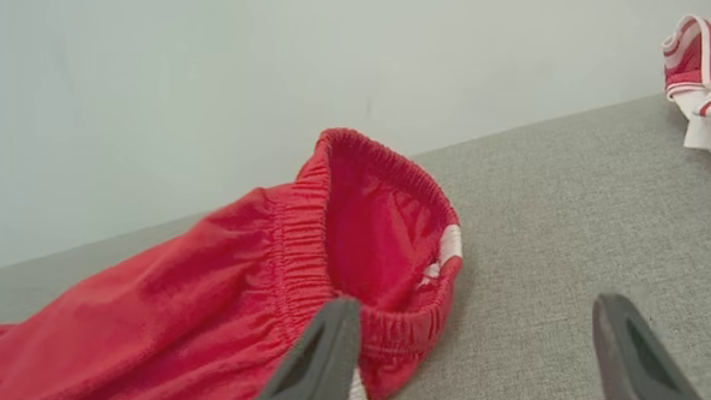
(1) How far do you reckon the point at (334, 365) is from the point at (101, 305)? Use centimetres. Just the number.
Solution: 13.3
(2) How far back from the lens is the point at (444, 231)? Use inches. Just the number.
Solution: 10.4
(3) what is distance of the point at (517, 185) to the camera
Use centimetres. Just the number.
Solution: 34.4
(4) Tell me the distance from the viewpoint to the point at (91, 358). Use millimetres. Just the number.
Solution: 199
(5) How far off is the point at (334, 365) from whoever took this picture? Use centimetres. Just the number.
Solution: 9.6
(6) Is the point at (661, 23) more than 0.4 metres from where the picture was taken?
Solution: yes
